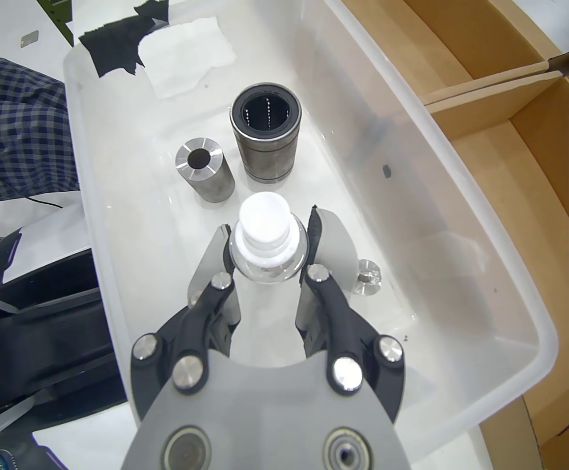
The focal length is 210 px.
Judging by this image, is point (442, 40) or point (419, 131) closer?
point (419, 131)

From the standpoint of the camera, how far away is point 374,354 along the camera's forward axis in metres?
0.066

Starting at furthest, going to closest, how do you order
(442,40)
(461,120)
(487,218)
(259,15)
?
1. (442,40)
2. (461,120)
3. (259,15)
4. (487,218)

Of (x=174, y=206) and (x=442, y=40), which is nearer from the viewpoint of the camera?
(x=174, y=206)

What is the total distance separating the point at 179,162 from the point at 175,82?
8.3 centimetres

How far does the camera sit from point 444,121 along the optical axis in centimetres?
17.1

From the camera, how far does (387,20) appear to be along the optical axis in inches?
10.26

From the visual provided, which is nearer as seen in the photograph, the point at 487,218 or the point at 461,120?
the point at 487,218

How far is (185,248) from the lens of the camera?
19.8 cm

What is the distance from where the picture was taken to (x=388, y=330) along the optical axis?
0.180 m

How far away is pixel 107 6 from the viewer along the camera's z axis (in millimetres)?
286

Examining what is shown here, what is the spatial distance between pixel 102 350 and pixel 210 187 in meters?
0.547

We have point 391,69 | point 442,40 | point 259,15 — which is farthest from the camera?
point 442,40

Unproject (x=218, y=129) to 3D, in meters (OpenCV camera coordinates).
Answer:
(-0.064, -0.104, 0.227)

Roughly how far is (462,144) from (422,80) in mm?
92

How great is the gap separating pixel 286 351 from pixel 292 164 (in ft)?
0.548

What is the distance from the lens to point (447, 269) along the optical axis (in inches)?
5.35

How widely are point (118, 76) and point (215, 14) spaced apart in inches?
3.55

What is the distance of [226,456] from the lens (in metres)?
0.043

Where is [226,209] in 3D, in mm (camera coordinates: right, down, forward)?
(-51, -16, 207)

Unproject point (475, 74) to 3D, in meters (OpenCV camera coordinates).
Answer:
(0.244, -0.187, 0.232)

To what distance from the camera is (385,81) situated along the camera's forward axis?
125 millimetres

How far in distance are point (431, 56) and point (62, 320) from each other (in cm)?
82.7
